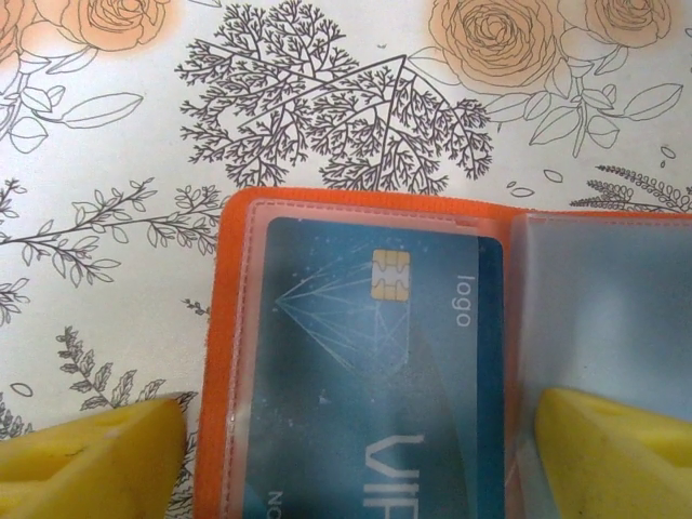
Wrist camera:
<question>Find the depth of the card holder @ (221, 357). I need it in inches. Leave out the unit.</question>
<answer>3.2</answer>
<question>How far does the card holder @ (221, 357) sit from the spot at (82, 451)? I need it in inches. Leave out the unit.</question>
<answer>1.0</answer>
<question>Tell me the distance from the camera to the spot at (359, 220). I need it in inches. Leave out the unit.</question>
<answer>3.5</answer>
<question>Quick one: depth of the spot at (274, 251)? I need it in inches. Leave out the unit.</question>
<answer>3.3</answer>
<question>How far is the spot at (260, 411) from where the picture was taken? I need it in inches. Leave out the unit.</question>
<answer>3.1</answer>
<question>How far away does the spot at (504, 161) sit from the point where this was shot? I need it in inches. Leave out the unit.</question>
<answer>4.4</answer>
